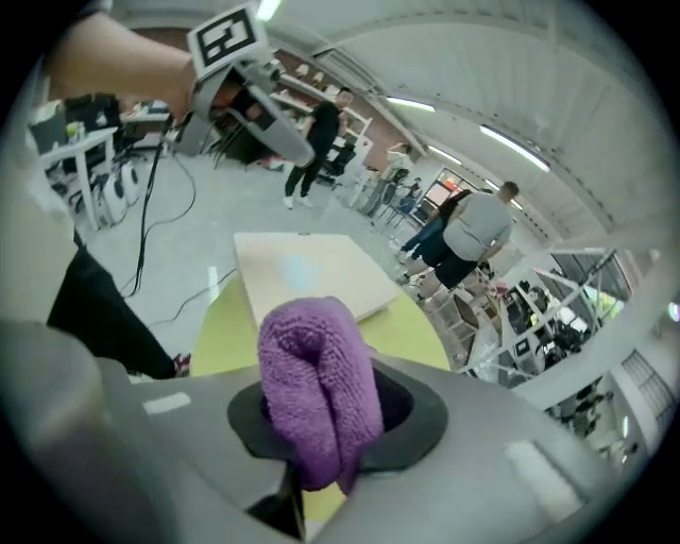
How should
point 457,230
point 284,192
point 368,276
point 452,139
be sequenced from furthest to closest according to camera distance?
point 452,139 > point 284,192 > point 457,230 > point 368,276

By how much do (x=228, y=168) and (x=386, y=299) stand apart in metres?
3.35

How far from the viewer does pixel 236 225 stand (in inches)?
55.84

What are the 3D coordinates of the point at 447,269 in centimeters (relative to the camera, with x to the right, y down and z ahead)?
(116.4, -3.9, 153.0)

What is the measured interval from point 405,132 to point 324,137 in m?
4.33

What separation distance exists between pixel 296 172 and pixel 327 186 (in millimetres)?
1969

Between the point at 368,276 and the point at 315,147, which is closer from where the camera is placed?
the point at 368,276

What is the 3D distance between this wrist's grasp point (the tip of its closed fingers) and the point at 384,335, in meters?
0.31

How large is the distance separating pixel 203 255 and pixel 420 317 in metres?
1.47

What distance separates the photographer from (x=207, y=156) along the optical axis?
2.22 metres

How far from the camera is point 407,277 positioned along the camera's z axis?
2.00 metres

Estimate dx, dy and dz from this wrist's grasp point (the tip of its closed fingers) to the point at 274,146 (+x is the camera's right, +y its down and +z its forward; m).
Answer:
(-0.061, -0.186, 0.030)

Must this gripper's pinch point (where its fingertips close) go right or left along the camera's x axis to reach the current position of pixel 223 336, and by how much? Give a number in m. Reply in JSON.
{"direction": "left", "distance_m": 0.184}

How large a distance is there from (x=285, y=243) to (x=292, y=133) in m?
0.23

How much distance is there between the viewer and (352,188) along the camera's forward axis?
450.3 centimetres

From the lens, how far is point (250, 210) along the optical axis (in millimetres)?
1677

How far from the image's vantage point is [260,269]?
26.7 centimetres

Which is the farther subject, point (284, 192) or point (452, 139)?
point (452, 139)

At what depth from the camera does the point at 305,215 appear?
2.16 metres

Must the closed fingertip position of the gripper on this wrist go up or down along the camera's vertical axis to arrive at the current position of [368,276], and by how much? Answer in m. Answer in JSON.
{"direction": "up", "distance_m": 0.044}

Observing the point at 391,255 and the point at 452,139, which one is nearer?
the point at 391,255

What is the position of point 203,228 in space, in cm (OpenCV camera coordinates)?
(-125.2, -40.7, 119.4)

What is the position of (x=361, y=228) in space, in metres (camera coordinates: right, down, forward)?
(0.391, -0.764, 2.710)

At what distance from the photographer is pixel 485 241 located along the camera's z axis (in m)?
1.22

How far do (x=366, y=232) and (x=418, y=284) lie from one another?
3.987 ft

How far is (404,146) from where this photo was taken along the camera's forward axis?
2.47 meters

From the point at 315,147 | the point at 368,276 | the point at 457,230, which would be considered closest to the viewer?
the point at 368,276
